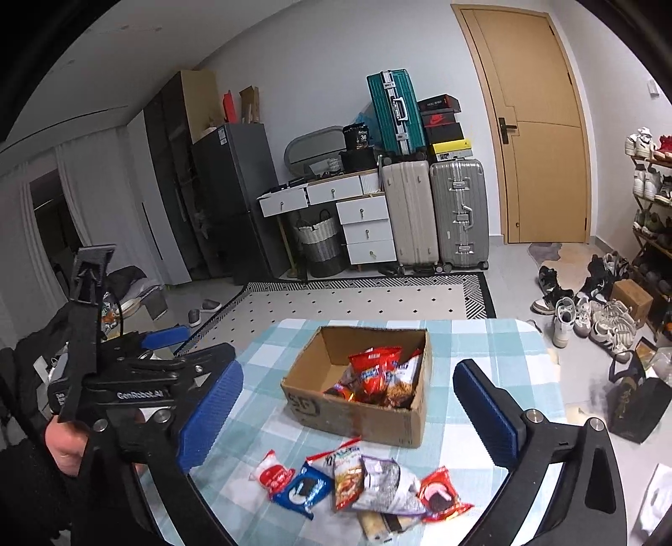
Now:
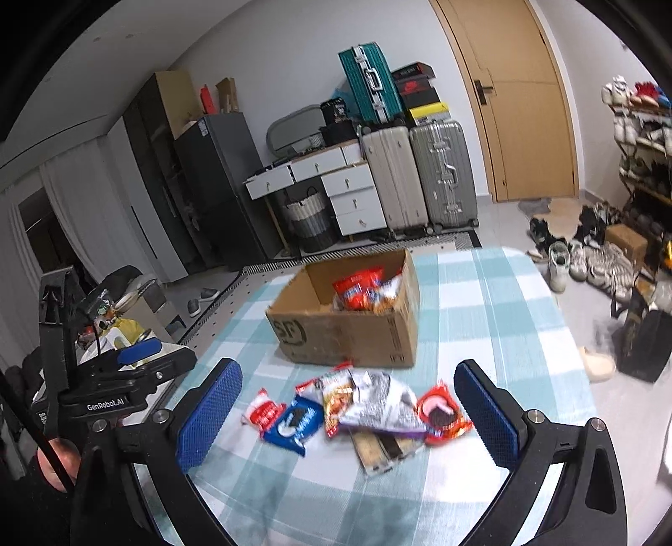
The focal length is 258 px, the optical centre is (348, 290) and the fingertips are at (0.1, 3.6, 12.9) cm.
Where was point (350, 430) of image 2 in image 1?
[359, 510]
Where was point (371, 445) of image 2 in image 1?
[375, 520]
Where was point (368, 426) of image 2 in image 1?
[376, 510]
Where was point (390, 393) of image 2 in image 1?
[400, 486]
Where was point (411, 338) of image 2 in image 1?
[421, 426]
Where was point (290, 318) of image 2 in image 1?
[307, 396]
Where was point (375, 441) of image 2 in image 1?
[379, 516]
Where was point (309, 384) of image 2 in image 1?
[320, 457]
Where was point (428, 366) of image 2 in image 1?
[433, 448]
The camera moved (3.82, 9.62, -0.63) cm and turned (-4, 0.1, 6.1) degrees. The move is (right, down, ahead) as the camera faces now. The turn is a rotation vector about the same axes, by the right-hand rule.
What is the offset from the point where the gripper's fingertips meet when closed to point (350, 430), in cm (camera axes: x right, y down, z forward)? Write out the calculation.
Match in image 1: (359, 510)
Lens distortion: too large to triangulate
Depth ≈ 29.5 cm
Right of the camera ≈ 0.3 cm
Down from the camera ≈ 17.8 cm
From the fingertips = (right, down, depth) − fingertips = (0.3, 17.8, 29.5) − (0.1, 3.6, 12.9) = (0.2, 14.2, 16.6) cm
Between the fingers? no
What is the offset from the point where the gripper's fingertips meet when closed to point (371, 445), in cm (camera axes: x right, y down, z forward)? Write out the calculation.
Match in image 1: (375, 520)
Lens distortion: too large to triangulate
Depth ≈ 26.7 cm
Right of the camera ≈ 2.7 cm
Down from the camera ≈ 18.5 cm
From the fingertips = (right, down, depth) − fingertips = (2.7, 18.5, 26.7) − (0.1, 3.6, 12.9) = (2.6, 14.9, 13.8) cm
Between the fingers? no
